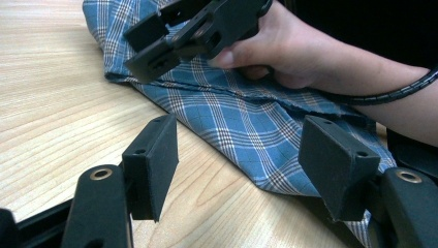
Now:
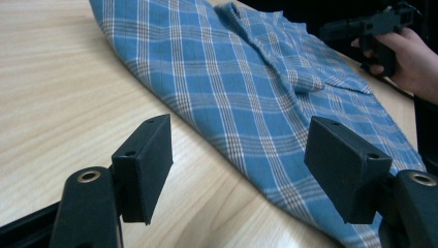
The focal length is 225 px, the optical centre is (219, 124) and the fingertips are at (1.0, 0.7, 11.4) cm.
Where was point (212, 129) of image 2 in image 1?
[204, 124]
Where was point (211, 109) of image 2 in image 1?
[202, 107]
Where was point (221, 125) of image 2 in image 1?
[212, 121]
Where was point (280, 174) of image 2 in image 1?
[268, 163]
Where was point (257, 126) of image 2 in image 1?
[244, 123]
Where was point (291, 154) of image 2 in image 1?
[277, 145]
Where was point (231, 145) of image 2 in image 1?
[223, 137]
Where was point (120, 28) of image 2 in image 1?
[112, 36]
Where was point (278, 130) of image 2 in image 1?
[263, 127]
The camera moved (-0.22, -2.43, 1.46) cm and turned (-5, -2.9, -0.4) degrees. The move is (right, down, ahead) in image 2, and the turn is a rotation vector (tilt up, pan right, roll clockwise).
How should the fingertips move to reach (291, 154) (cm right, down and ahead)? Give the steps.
Match in image 1: (277, 145)
Lens distortion: small
Without the rotation = (277, 145) rotated by (5, 2.9, 0.4) degrees = (289, 126)
Parallax in y = 126 - 154 = -28 px
Pixels from centre = 126 - 124 = 2 px
Depth = (focal length * move down - pixels from centre * move ahead) / parallax = (225 * (-2.43) - 2 * 1.46) / (-28) = (-546.75 - 2.92) / (-28) = -549.67 / (-28) = 19.6 cm
Right of the camera = (x - centre x) * depth / focal length = (291 - 219) * 19.6 / 225 = 6.3 cm
Down from the camera = (y - centre y) * depth / focal length = (154 - 124) * 19.6 / 225 = 2.6 cm
From the fingertips = (right, down, depth) - fingertips = (6.3, 2.6, 19.6) - (1.0, 0.7, 11.4) = (5.3, 1.9, 8.2) cm
Between the fingers? no
